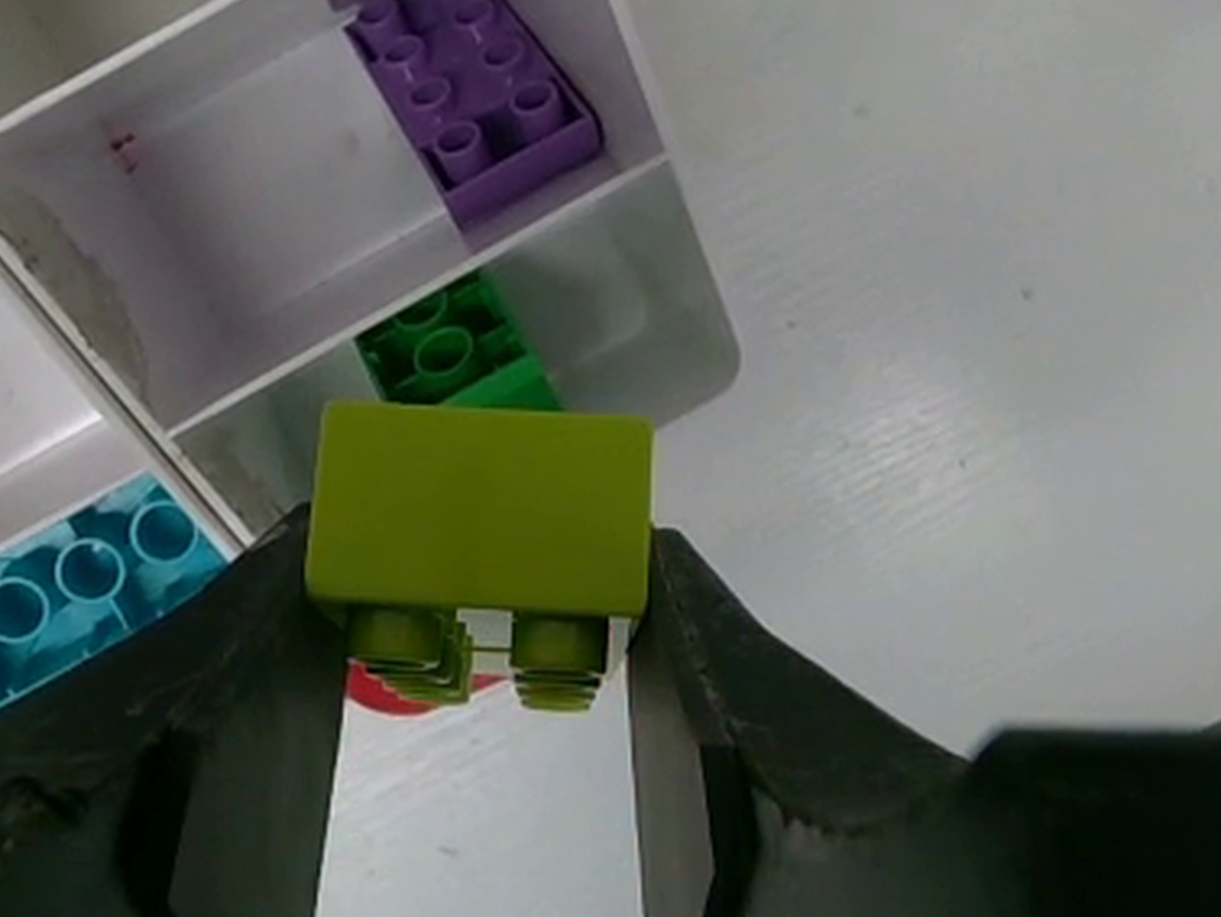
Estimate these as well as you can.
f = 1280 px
A curtain is lowered over the photo from its top edge. Which of the lime-green brick at pixel 490,510 or the green lego at pixel 455,348 gets covered first? the green lego
If this picture were rotated 90 degrees counterclockwise, which of the purple brick at pixel 490,115 or the lime-green brick at pixel 490,510 would be further left? the purple brick
